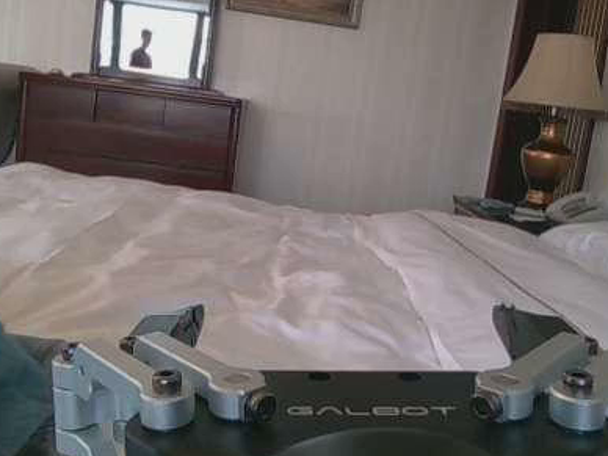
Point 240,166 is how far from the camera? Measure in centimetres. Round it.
approx. 381cm
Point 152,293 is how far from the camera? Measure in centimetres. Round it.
approx. 91cm
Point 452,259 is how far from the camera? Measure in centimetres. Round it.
approx. 114cm
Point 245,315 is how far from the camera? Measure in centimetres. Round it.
approx. 90cm
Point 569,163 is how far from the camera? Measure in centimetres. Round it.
approx. 250cm
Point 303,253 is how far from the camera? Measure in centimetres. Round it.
approx. 132cm
